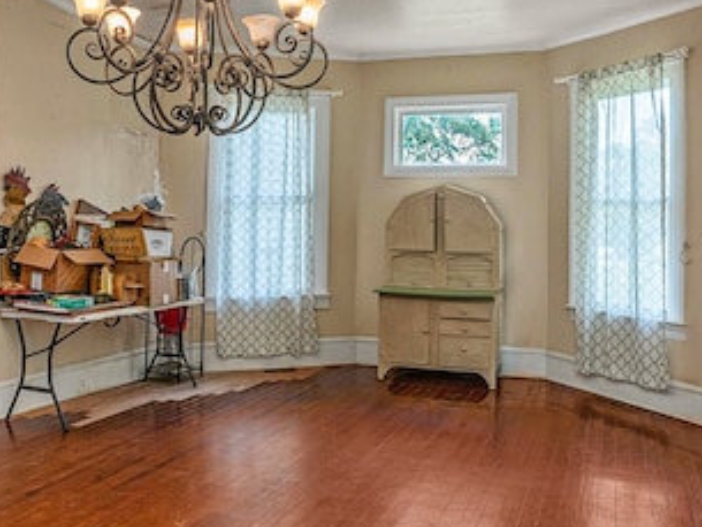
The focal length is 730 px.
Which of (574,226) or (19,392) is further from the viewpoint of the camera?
(574,226)

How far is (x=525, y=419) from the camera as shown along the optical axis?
4.90 m

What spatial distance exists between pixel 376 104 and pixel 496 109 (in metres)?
1.04

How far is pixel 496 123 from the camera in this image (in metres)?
6.16

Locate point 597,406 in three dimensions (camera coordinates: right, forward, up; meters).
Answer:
(1.73, 5.26, -1.00)

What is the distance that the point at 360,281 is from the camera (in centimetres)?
655

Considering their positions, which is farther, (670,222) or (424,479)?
(670,222)

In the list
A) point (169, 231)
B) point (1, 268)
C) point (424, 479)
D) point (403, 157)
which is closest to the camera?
point (424, 479)

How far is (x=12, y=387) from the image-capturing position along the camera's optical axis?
4.69 meters

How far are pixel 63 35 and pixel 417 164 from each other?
9.88ft

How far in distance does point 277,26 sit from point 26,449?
2.71 m

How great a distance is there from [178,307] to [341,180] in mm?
1851

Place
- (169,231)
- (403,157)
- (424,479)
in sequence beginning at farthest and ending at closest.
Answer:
(403,157)
(169,231)
(424,479)

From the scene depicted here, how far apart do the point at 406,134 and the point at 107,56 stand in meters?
4.02

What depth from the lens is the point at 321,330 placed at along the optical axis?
6499 mm

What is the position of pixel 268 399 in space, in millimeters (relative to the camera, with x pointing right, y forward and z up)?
(-596, 5309, -964)

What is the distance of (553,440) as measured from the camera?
14.6ft

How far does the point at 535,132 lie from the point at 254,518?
13.3ft

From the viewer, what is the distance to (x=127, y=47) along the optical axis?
2.88 metres

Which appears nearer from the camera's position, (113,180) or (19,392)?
(19,392)

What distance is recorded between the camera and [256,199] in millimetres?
6087

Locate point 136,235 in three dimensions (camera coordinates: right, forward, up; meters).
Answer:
(-1.48, 5.04, 0.20)

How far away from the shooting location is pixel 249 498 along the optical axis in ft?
11.3
